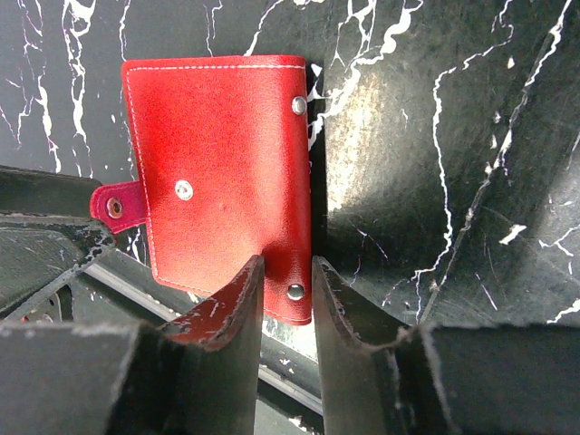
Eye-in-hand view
Does the gap between the lens and pixel x=76, y=153 exceed 0.4 m? Answer yes or no. -> no
What depth does the camera see pixel x=294, y=159 at? -> around 0.130 m
Would you say pixel x=170, y=95 sits under 0.3 m away from the camera? Answer yes or no. -> yes
How far apart are pixel x=294, y=159 and pixel x=362, y=149 in real space, point to point? -> around 0.025 m
